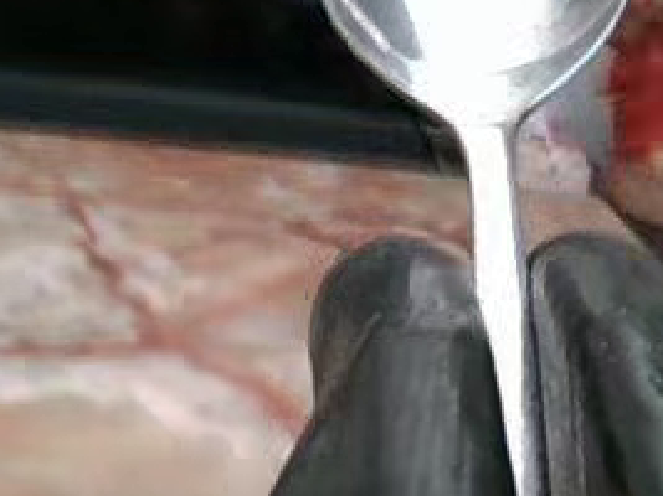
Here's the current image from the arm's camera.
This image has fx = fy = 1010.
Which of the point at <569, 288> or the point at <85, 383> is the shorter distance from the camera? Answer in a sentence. The point at <569, 288> is closest.
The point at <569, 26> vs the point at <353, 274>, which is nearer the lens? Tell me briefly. The point at <353, 274>, it seems.
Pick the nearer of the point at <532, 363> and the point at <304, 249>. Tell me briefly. the point at <532, 363>
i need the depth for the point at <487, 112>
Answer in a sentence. The depth is 11.9 centimeters.
